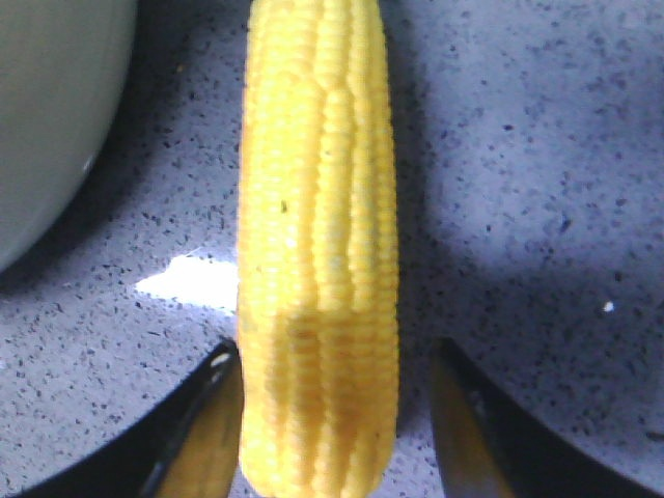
Relative to where the jaws point in the wrist view, the corn seen at 316,238 is 1.0 inches up.
Along the gripper's pointing direction, the corn seen at 316,238 lies ahead of the fingertips by 0.8 inches.
The lateral shift required before the jaws line up with the corn seen at 316,238 is 0.2 inches left.
